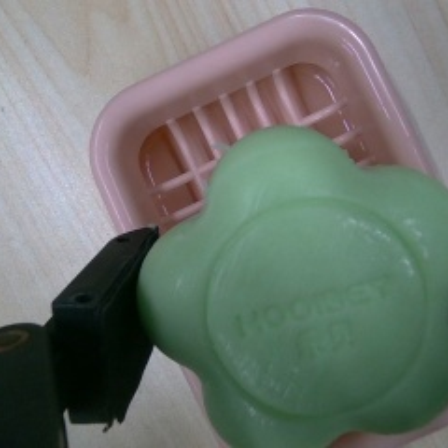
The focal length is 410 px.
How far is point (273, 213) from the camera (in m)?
0.067
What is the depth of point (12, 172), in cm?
14.3
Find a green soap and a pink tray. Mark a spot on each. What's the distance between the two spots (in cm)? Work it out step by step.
Green soap: pixel (297, 286), depth ~ 6.8 cm
Pink tray: pixel (295, 73), depth ~ 11.9 cm
Offset in the image plane ~ 5.5 cm
Depth offset = 11.9 - 6.8 = 5.1 cm
Distance = sqrt(offset in the image plane**2 + depth offset**2) = sqrt(5.5**2 + 5.1**2) = 7.5 cm
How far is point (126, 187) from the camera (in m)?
0.112
